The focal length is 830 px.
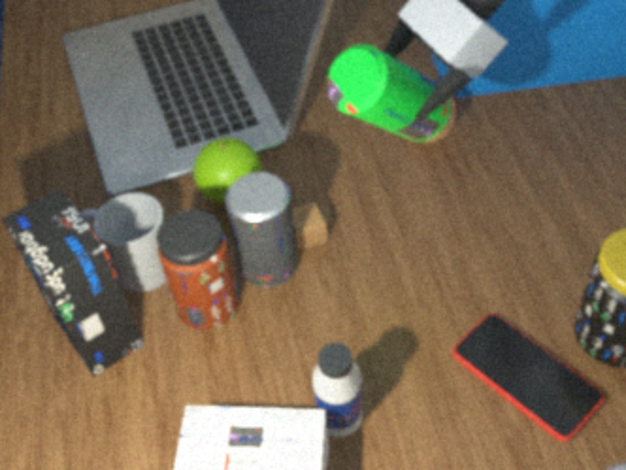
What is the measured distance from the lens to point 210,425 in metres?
0.738

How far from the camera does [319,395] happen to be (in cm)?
75.7

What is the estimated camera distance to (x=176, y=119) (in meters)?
1.084

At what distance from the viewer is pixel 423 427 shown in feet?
2.646

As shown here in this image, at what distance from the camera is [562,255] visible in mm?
925

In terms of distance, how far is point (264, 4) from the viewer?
42.11 inches

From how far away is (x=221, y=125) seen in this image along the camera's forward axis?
3.523ft
